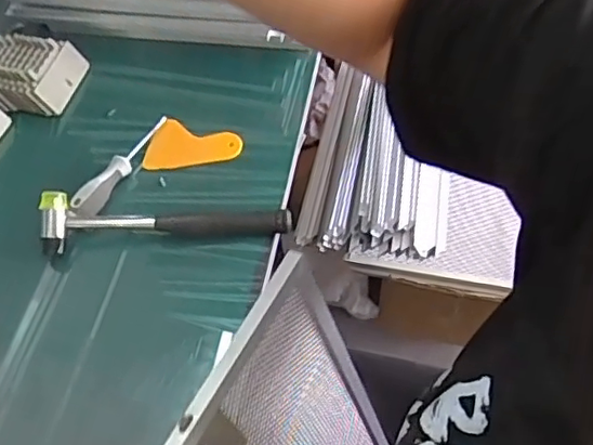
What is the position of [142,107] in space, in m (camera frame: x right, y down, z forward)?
(-0.214, -0.159, 0.886)

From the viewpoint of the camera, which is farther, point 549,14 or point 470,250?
point 470,250

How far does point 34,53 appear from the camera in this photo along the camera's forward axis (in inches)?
28.88

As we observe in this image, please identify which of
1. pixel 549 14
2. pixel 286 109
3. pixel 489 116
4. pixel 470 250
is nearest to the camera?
pixel 549 14

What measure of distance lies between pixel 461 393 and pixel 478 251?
2.186 ft

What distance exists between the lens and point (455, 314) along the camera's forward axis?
103.9cm

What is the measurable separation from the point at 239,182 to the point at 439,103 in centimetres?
67.8

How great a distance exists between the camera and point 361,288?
1342mm

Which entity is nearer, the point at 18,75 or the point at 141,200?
the point at 18,75

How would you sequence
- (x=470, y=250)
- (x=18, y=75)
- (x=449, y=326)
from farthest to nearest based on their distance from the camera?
(x=449, y=326) → (x=470, y=250) → (x=18, y=75)

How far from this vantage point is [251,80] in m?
0.811

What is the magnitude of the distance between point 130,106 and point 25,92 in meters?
0.189

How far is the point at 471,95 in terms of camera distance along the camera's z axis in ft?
1.130

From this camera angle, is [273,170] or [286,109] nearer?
[286,109]

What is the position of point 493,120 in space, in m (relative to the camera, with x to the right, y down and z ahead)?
(0.108, -0.056, 0.352)

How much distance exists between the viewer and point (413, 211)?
809mm

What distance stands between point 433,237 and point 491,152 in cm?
44.8

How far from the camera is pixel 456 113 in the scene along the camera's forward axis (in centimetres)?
35.9

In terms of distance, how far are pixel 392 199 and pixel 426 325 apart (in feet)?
1.318

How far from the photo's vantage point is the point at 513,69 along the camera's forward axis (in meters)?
0.320

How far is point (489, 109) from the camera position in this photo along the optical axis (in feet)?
1.137

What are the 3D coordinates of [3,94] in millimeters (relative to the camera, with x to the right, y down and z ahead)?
(-330, -144, 717)

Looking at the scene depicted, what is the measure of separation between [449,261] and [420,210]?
190 mm
